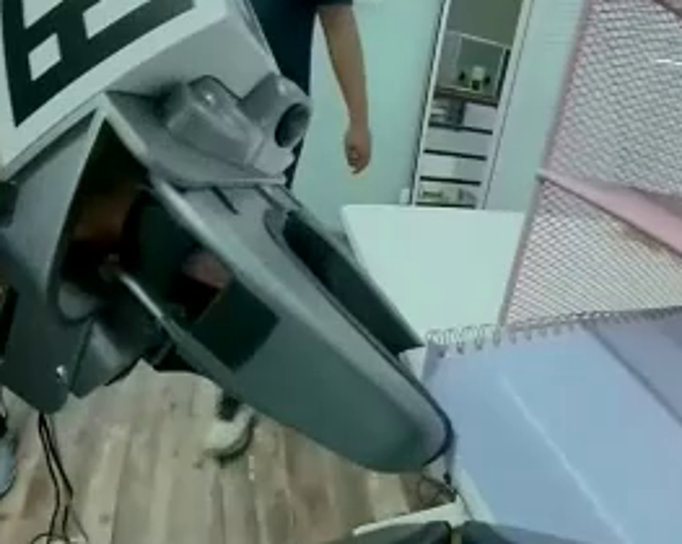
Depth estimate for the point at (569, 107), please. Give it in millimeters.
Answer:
134
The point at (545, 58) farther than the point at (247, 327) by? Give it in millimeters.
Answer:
894
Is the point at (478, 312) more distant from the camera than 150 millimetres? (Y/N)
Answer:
Y
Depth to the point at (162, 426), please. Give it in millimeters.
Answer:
1178
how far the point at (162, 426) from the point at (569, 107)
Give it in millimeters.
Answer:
1342
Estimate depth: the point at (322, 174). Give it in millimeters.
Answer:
2117
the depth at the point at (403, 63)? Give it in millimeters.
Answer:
1917
